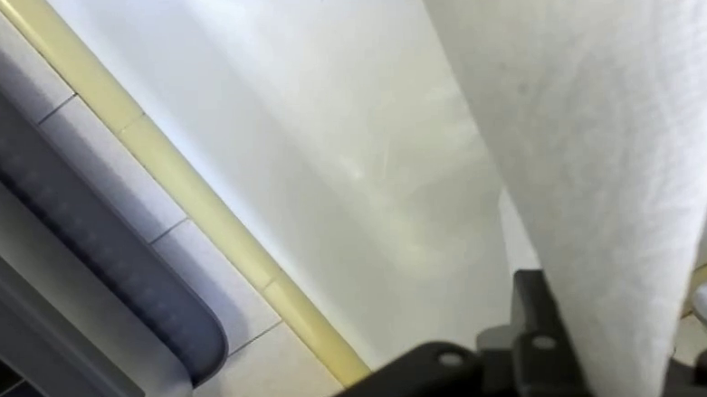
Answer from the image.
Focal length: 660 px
- How long would a straight line from the spot at pixel (155,68) to the spot at pixel (306,71) be, in inches? Digits only.
= 4.2
- How long would a straight line from the spot at pixel (517,381) to the spot at pixel (89,331) be, in inches? Digits only.
= 14.3
- How long would a straight line from the spot at pixel (137,360) to the spot at pixel (399,70) be, in inches? Digits only.
= 11.1
